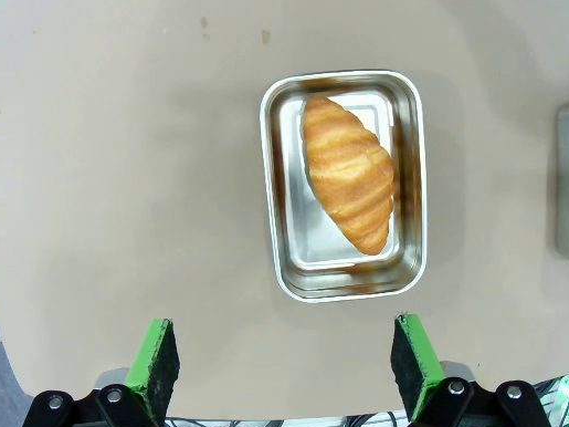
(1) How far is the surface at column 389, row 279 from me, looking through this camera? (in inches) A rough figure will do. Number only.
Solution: 14
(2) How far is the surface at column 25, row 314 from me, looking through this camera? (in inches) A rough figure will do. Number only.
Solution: 16
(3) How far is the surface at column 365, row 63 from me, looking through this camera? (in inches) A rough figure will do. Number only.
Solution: 13
